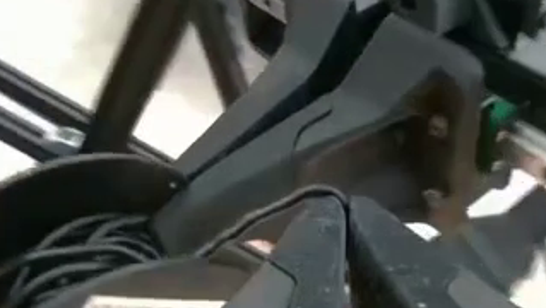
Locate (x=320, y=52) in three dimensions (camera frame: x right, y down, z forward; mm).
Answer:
(13, -27, 143)

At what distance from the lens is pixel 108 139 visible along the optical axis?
0.482 metres

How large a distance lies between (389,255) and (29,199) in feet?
0.235

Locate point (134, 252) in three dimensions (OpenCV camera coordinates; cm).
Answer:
(-3.0, 2.1, 12.1)

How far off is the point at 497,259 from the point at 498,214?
3.9 cm

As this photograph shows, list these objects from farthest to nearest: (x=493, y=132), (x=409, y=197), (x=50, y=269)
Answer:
(x=409, y=197)
(x=493, y=132)
(x=50, y=269)

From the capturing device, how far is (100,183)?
117mm

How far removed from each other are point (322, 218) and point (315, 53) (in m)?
0.063

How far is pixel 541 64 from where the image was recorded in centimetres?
13.9

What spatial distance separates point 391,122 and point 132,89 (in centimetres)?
35.0

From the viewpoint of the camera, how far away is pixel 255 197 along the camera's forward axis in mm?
131

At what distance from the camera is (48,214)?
114 millimetres

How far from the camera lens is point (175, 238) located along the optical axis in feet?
0.419

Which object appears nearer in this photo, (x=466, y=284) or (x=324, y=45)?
(x=466, y=284)

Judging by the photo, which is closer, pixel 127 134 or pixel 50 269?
pixel 50 269

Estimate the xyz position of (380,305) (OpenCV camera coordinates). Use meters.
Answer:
(0.015, 0.021, 0.079)

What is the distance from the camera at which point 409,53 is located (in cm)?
12.5

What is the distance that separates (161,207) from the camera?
0.423 ft

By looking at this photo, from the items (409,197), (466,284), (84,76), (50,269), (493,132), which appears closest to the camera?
(466,284)

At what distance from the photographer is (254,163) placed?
129mm

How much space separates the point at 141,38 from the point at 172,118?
138.7 centimetres

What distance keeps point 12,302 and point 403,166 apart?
97 millimetres

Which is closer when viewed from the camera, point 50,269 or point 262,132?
point 50,269
